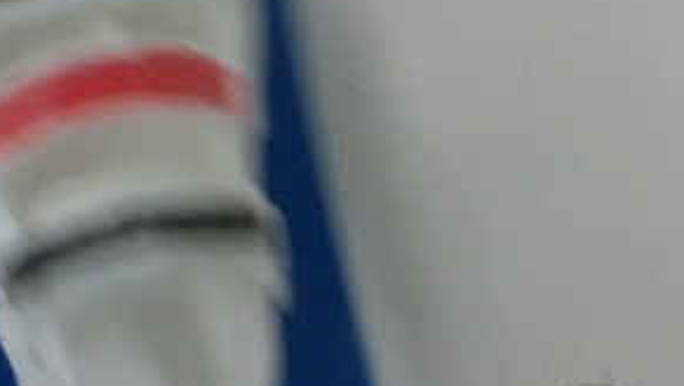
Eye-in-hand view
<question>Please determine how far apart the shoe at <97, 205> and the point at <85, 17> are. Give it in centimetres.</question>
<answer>Roughly 3.2 cm.</answer>
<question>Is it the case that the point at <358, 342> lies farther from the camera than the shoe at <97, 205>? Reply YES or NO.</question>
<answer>YES.</answer>
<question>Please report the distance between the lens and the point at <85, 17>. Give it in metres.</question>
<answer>Roughly 0.171 m.</answer>
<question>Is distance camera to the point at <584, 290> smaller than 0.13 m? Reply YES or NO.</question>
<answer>NO.</answer>
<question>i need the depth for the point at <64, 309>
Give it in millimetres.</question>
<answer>Roughly 163 mm.</answer>
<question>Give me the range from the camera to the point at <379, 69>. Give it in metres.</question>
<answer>Roughly 0.203 m.</answer>
